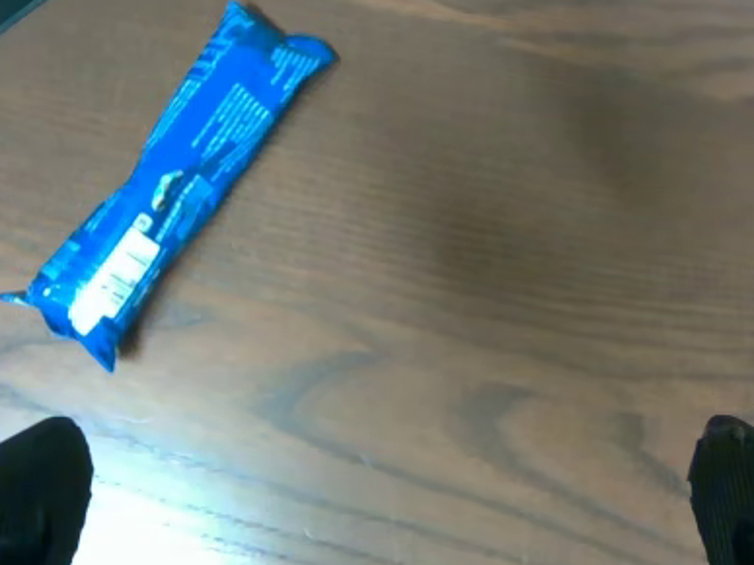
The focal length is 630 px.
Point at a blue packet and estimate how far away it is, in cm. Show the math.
Position in the image: (164, 182)
Edge pixels: (55, 333), (275, 25)
Span in the image = √((275 − 55)² + (333 − 25)²) = 379 px
Actual span ≈ 17.0 cm
Distance from the camera = focal length × actual span ÷ span in the image = 630 × 17.0 ÷ 379 = 28.3 cm
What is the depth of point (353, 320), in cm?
30.8
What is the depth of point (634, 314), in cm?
32.1
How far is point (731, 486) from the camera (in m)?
0.083
